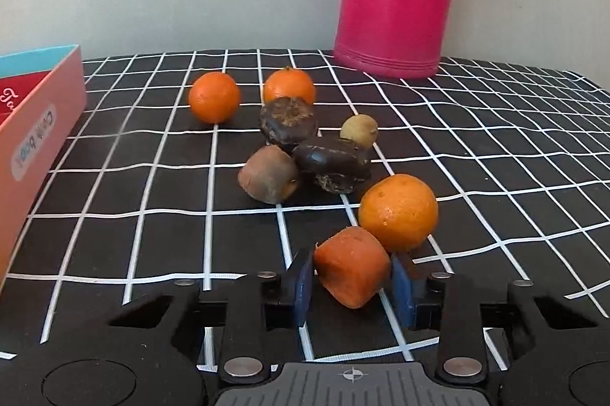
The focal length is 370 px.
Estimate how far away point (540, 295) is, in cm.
8.4
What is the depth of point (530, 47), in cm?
57.4
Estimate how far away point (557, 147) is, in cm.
32.1
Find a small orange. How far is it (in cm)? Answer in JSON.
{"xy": [288, 82], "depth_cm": 27.7}
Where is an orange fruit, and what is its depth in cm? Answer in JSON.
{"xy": [399, 210], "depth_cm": 16.8}
